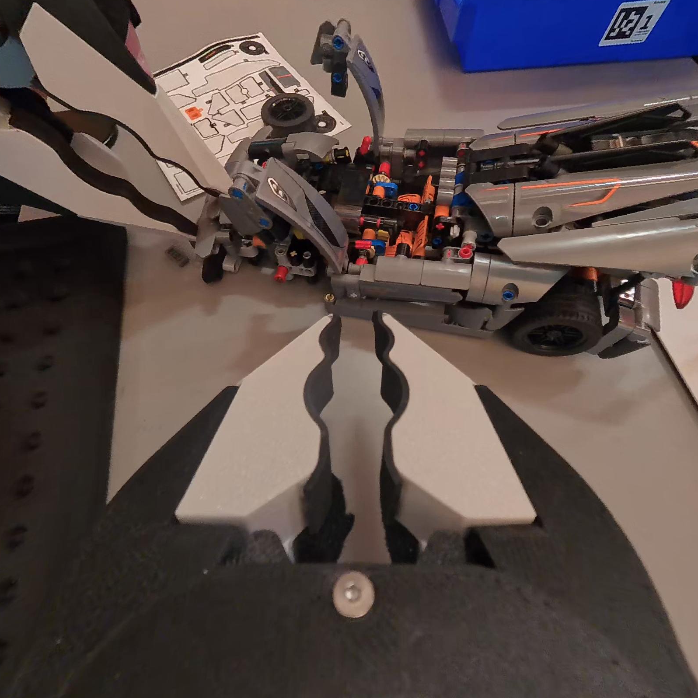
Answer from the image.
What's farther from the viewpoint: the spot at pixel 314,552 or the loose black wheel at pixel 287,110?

the loose black wheel at pixel 287,110

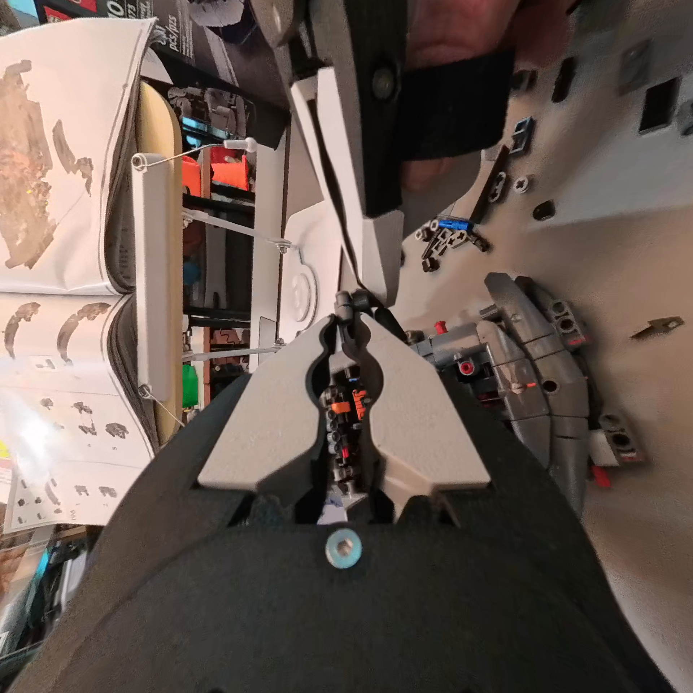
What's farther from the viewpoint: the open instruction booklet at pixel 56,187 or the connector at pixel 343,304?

the open instruction booklet

